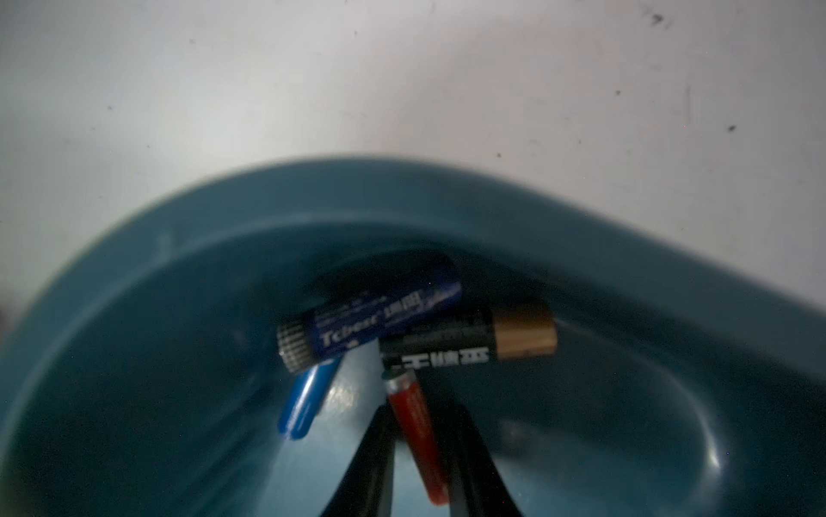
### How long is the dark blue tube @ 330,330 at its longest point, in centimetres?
5.0

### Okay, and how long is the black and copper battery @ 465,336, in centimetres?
4.7

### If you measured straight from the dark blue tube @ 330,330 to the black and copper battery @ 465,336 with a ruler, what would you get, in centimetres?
3.5

